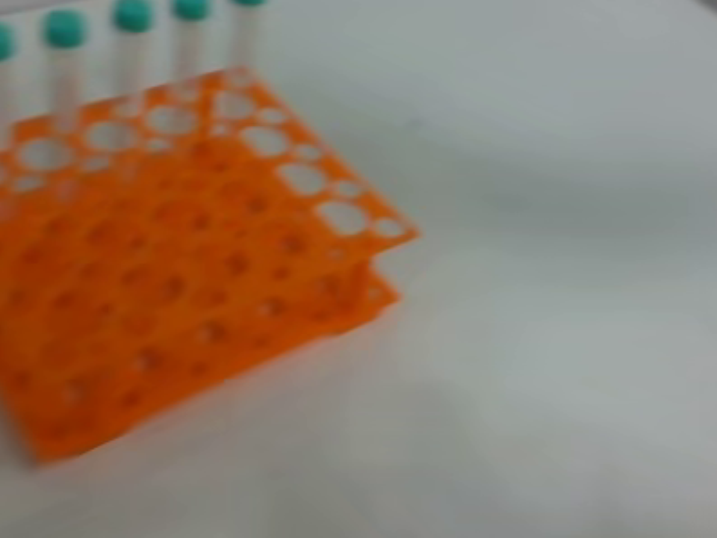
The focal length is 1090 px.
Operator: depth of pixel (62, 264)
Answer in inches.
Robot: 19.6 inches
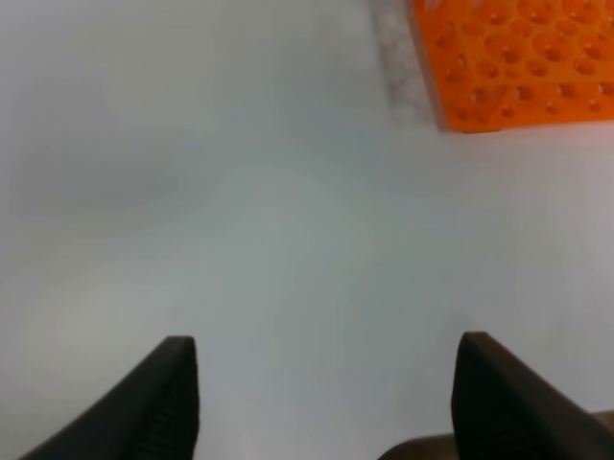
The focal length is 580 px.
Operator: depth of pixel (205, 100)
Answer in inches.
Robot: 16.8 inches
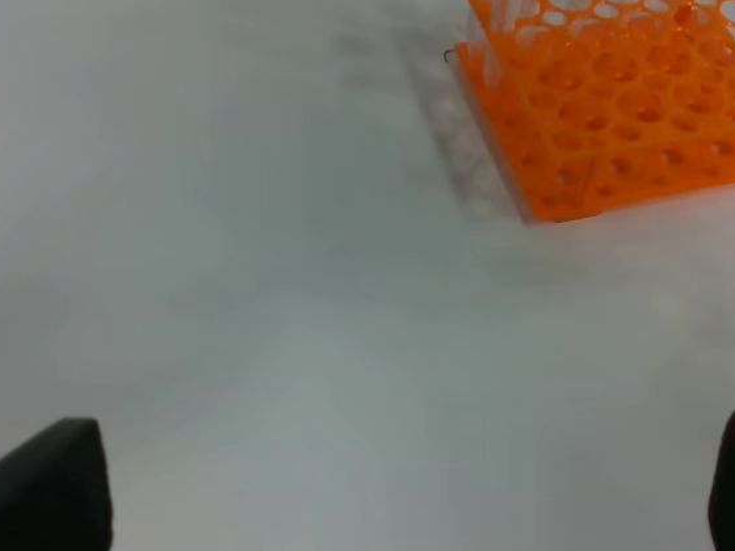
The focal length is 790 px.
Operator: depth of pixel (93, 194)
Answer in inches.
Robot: 19.1 inches
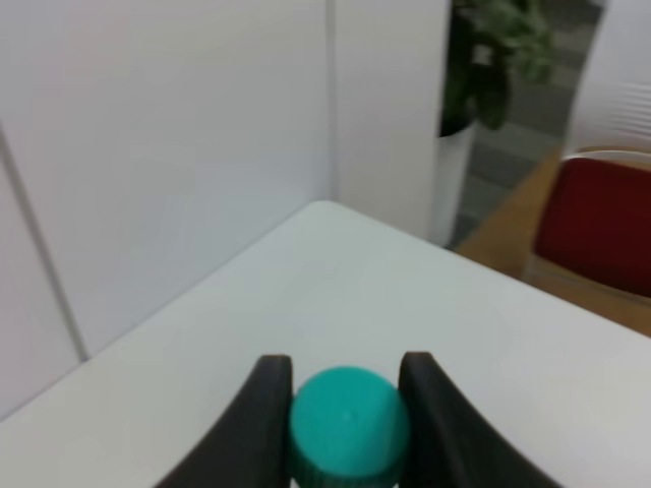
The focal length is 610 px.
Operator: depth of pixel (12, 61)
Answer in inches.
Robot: 14.8 inches
